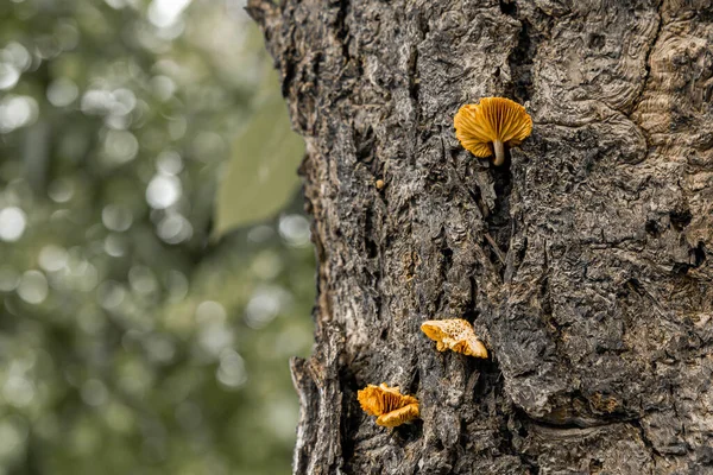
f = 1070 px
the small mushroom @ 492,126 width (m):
0.03
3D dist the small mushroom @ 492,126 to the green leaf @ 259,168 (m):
0.19
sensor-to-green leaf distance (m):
0.53
